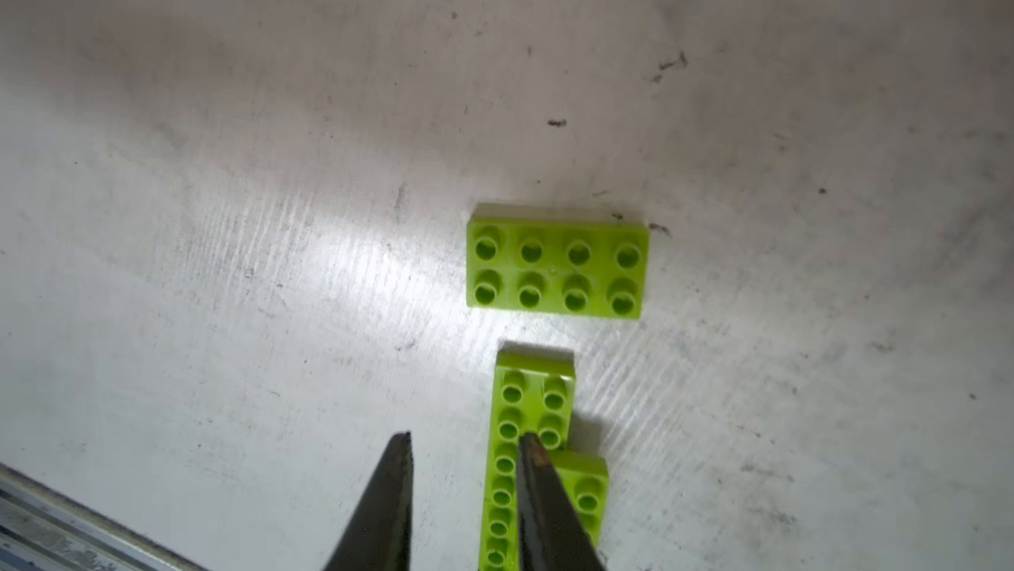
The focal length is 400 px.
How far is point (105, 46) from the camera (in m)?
0.161
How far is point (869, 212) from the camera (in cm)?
13.9
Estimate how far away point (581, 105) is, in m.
0.143
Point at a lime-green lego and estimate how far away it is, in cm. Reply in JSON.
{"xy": [570, 268], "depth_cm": 14.5}
